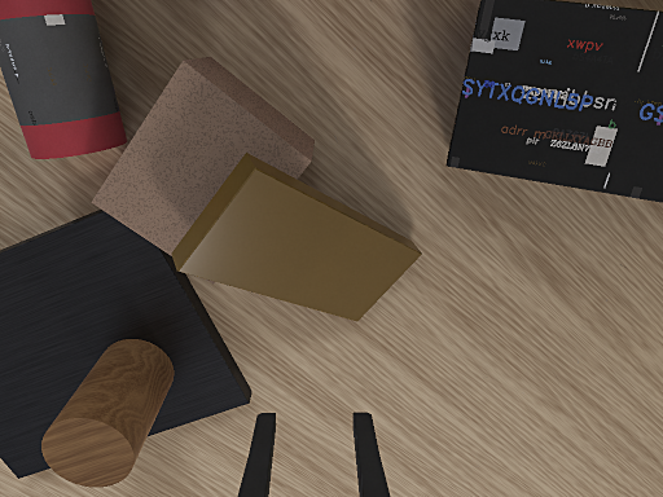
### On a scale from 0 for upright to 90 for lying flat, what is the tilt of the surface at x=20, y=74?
75°

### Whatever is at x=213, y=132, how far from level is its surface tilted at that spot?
0°

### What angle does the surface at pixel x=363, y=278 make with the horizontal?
33°

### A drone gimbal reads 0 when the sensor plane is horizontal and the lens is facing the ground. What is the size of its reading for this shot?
23°

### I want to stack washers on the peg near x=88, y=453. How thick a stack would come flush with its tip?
7 centimeters

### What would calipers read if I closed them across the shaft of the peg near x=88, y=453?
4 centimeters

